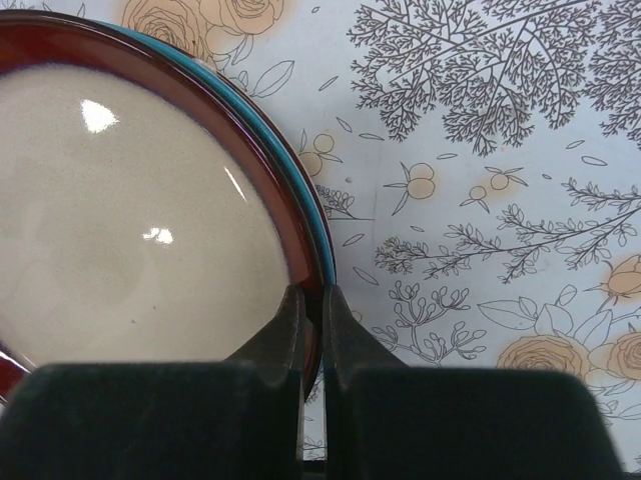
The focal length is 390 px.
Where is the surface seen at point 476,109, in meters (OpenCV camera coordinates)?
(0.058, -0.051, 0.147)

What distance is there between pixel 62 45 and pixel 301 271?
0.11 meters

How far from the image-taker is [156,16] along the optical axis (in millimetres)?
157

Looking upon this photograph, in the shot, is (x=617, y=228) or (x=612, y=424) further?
(x=612, y=424)

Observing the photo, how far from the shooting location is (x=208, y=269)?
158mm

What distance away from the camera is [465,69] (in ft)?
0.47

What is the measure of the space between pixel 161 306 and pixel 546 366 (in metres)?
0.18

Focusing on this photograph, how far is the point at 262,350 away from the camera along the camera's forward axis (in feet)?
0.28

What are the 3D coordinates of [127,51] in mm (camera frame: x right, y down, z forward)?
(-60, -60, 121)

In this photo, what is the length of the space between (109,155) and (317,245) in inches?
3.42

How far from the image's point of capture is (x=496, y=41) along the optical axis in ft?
0.45

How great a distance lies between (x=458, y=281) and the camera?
0.17m

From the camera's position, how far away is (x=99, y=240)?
0.541 ft

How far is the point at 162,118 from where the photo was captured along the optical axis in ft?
0.45

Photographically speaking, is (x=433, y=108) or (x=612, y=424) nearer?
(x=433, y=108)

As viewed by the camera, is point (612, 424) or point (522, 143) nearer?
point (522, 143)

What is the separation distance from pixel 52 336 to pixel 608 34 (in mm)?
262

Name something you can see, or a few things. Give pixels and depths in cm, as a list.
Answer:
- dark red-brown plate (130, 220): 15.8 cm
- blue-rimmed plate (300, 182): 13.1 cm
- worktop (481, 200): 15.9 cm
